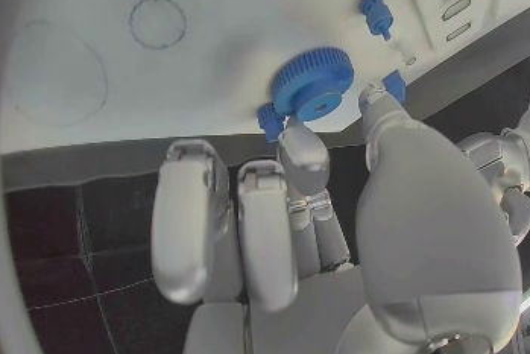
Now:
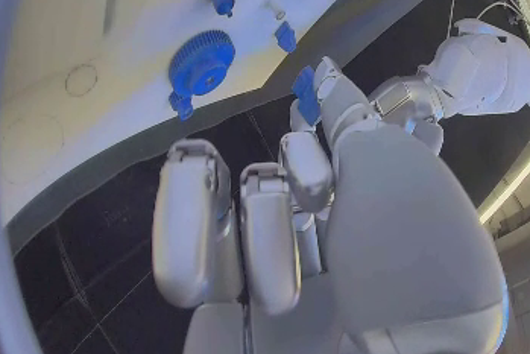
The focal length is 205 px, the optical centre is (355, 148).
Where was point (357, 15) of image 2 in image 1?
[446, 82]
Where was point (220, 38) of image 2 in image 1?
[344, 62]
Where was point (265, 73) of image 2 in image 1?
[351, 118]
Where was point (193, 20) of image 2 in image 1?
[328, 29]
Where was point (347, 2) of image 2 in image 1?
[448, 66]
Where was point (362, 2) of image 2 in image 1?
[457, 70]
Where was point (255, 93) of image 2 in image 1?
[333, 135]
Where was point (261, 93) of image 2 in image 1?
[337, 137]
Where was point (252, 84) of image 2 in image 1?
[336, 125]
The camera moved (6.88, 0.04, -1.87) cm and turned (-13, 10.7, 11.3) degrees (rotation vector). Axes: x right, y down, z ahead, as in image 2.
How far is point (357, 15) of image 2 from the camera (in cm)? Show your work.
In image 1: (446, 82)
Lens distortion: too large to triangulate
Estimated depth ≈ 35.4 cm
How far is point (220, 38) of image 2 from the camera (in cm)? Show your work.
In image 1: (344, 62)
Lens distortion: too large to triangulate
Estimated depth ≈ 13.9 cm
